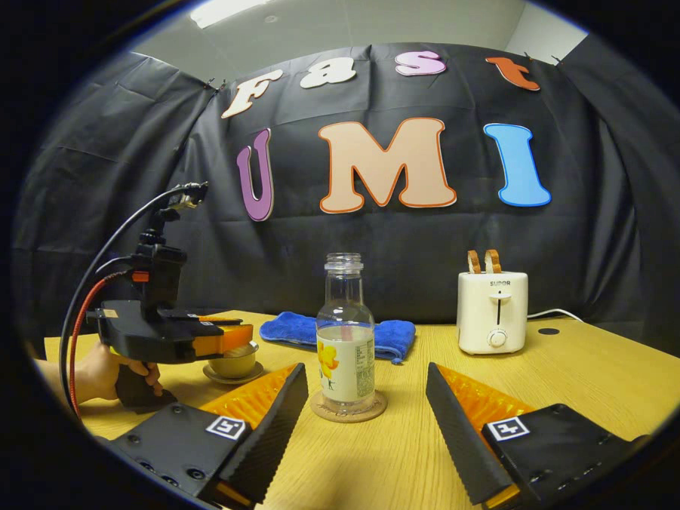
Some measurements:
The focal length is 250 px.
- Work out how far the point at (544, 201) is from the camera's viewpoint. I need it in inches.
- around 19.3 inches
- Work out how far the point at (225, 344) is from the camera's viewpoint. I need it in inches.
- around 11.5 inches
- Work out how far the point at (213, 352) is from the camera's viewpoint. I need it in inches.
- around 10.7 inches
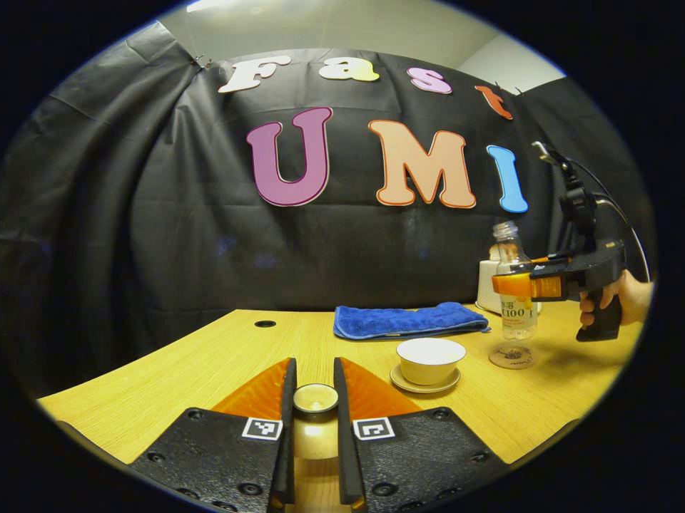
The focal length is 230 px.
- Work out how far the point at (275, 258) is from the camera's viewpoint. I need it in inches.
- around 24.6 inches
- Work out how far the point at (292, 315) is from the camera's viewpoint. I need it in inches.
- around 23.9 inches
- Work out how far the point at (266, 286) is from the camera's viewpoint. I need it in inches.
- around 24.8 inches
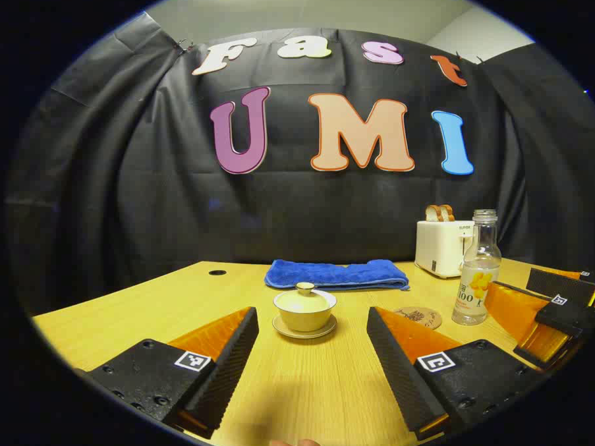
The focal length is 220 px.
- Work out how far the point at (315, 308) is from the camera's viewpoint. I need it in inches.
- around 9.5 inches
- Work out how far the point at (317, 308) is from the camera's viewpoint. I need it in inches.
- around 9.5 inches
- Work out how far the point at (303, 189) is from the camera's viewpoint. I need it in inches.
- around 25.2 inches
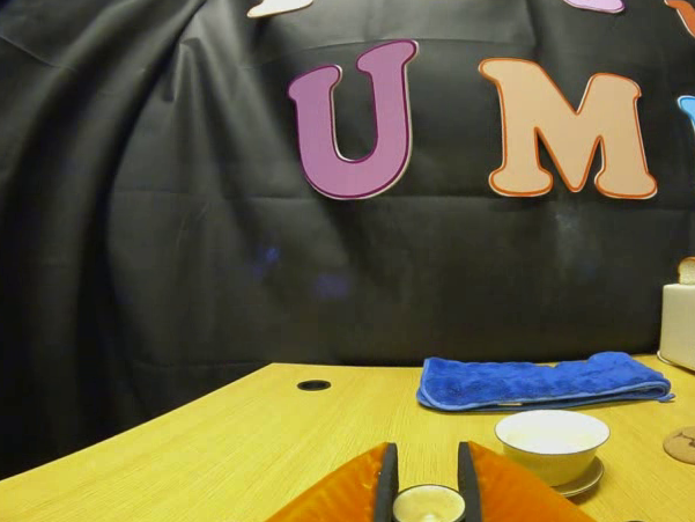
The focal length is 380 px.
- Work out how far the point at (183, 132) is from the camera's viewpoint. I need it in inches.
- around 26.5 inches
- Work out how far the point at (514, 110) is from the camera's viewpoint. I need it in inches.
- around 21.5 inches
- Work out how far the point at (282, 44) is from the camera's viewpoint. I need it in inches.
- around 27.1 inches
